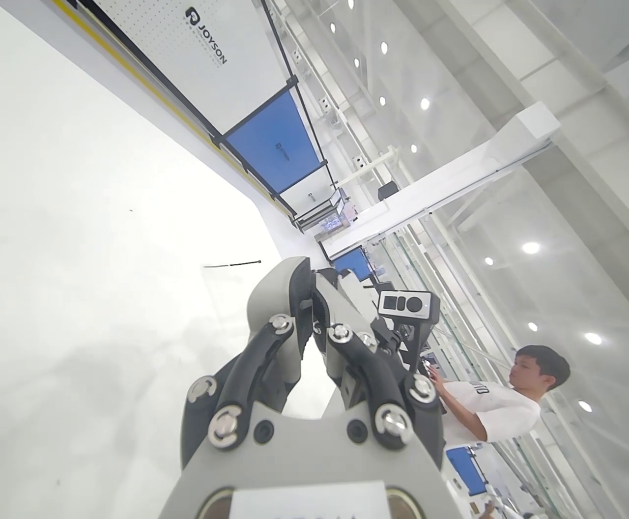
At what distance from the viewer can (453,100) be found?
2.902m

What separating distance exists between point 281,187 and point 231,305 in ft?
10.398

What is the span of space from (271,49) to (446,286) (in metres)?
4.806

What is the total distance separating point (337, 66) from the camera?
4.438 m

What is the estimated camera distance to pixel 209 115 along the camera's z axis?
192.3 cm

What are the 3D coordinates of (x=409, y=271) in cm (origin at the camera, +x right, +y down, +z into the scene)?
(220.0, -8.9, 496.6)

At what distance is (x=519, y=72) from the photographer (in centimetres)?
203.4

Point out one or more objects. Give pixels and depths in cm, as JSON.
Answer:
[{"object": "worktop", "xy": [98, 173], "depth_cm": 23.7}]

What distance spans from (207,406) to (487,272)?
4.980 metres

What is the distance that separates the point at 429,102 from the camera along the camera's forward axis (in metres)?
3.276

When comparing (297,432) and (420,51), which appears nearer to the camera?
(297,432)

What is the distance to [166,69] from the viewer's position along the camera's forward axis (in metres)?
1.518

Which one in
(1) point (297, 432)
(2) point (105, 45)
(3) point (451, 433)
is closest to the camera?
(1) point (297, 432)

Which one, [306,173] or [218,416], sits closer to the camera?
[218,416]

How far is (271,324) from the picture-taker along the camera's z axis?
3.74 inches

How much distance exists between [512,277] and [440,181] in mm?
2088

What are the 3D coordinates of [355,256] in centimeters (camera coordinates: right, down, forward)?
(84.1, -34.9, 413.6)

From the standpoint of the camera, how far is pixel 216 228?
0.424 metres
